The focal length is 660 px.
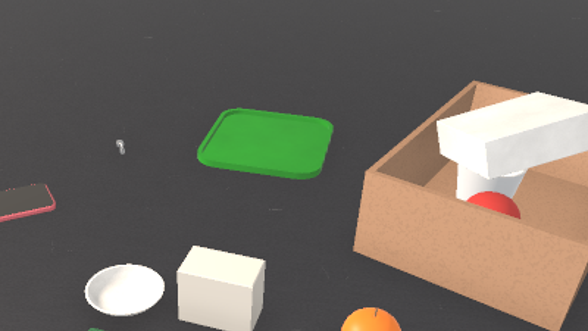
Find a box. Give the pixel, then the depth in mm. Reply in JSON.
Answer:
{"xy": [519, 134], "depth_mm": 838}

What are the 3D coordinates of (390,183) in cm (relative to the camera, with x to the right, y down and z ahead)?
(11.4, 2.3, 81.3)

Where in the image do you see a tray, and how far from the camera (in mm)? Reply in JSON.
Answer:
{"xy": [266, 143], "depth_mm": 1134}

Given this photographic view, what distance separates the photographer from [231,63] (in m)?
1.466

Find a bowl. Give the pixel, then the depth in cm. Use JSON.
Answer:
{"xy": [124, 290], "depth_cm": 76.5}

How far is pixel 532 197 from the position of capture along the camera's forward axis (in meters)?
1.033

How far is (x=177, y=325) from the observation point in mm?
725

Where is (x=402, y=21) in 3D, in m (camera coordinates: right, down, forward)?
(0.273, -0.368, 1.804)

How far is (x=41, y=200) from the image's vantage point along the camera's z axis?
91.7 centimetres

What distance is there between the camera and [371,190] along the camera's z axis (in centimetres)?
83.1

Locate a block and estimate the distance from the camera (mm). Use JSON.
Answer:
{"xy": [221, 290], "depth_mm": 697}

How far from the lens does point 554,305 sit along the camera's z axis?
759 mm

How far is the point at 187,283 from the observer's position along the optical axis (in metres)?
0.704

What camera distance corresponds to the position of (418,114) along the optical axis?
1.288 meters
